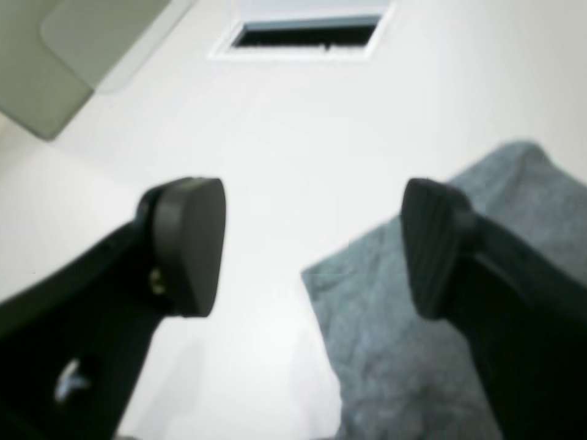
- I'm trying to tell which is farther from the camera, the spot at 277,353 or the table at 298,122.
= table at 298,122
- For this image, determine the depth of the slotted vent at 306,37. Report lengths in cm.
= 38.6
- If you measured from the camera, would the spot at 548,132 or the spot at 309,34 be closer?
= spot at 548,132
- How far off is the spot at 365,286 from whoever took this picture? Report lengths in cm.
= 21.6
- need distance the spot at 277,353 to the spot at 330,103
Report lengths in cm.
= 22.5
